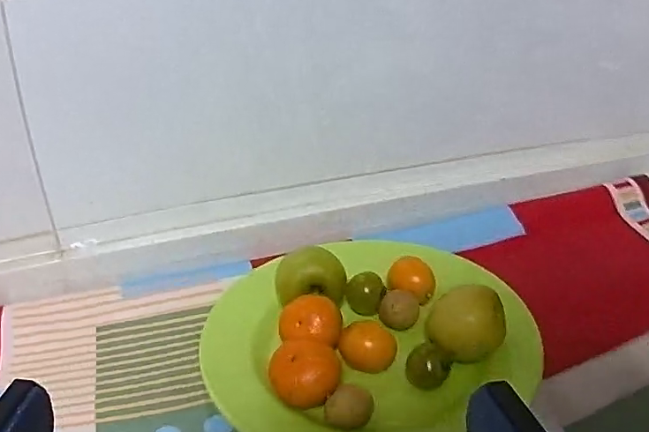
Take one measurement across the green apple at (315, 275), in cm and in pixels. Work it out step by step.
Real size ≈ 4.8 cm
Edges: (275, 275), (346, 276)
Size in pixels = √((346 − 275)² + (276 − 275)²) = 71 px
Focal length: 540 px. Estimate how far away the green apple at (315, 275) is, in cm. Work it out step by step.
Depth = focal length × real size ÷ size in pixels = 540 × 4.8 ÷ 71 = 36.5 cm
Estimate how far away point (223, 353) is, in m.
0.334
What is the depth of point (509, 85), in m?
0.435
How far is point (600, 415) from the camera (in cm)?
26.9
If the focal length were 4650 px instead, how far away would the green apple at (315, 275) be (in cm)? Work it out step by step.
Depth = focal length × real size ÷ size in pixels = 4650 × 4.8 ÷ 71 = 314.4 cm
